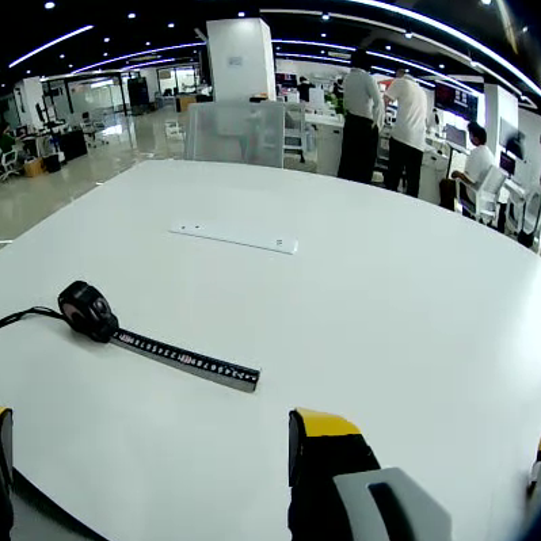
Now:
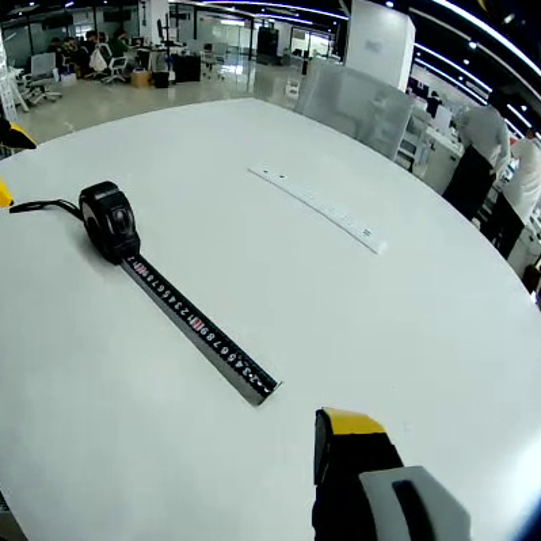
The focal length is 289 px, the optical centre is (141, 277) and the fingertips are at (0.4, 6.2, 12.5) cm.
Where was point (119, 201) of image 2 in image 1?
[95, 293]
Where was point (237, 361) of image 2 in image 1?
[225, 370]
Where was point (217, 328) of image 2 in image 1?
[202, 355]
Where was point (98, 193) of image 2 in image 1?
[75, 292]
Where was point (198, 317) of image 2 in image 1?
[185, 354]
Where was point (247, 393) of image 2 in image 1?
[241, 386]
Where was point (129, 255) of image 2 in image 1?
[113, 332]
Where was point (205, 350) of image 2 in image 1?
[199, 373]
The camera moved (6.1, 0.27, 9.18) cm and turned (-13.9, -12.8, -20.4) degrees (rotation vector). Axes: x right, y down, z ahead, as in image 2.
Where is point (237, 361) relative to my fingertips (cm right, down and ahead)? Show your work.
Same point in image 1: (225, 370)
Lens distortion: too large to triangulate
Depth by eye ≈ 24.8 cm
Right of the camera ≈ 8.8 cm
Down from the camera ≈ 7.7 cm
Offset = (right, down, depth) − fingertips = (8.8, 7.7, 24.8) − (0.4, 6.2, 12.5) = (8.4, 1.5, 12.3) cm
Between the fingers? no
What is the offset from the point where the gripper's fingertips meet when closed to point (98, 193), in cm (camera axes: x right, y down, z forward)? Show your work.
Same point in image 1: (75, 292)
Lens distortion: small
With the camera's turn undone = (75, 292) rotated by (13.9, 12.8, 20.4) degrees = (150, 210)
Disparity in x = 150 − 98 = 52 px
Pixels from centre = 150 − 141 = 9 px
Depth = (focal length × move right − pixels from centre × move ahead) / disparity = (289 × 6.1 − 9 × 9.18) / 52 = (1762.9 − 82.62) / 52 = 1680.28 / 52 = 32.3 cm
Right of the camera ≈ -5.1 cm
Down from the camera ≈ -9.8 cm
Offset = (right, down, depth) − fingertips = (-5.1, -9.8, 32.3) − (0.4, 6.2, 12.5) = (-5.5, -16.0, 19.8) cm
Between the fingers? no
